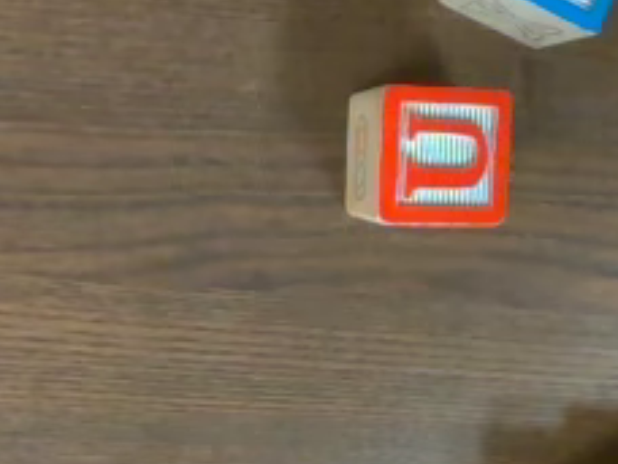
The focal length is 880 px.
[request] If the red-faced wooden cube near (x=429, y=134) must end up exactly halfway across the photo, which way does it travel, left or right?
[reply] left
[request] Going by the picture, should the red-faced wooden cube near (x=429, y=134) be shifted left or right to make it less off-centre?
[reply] left
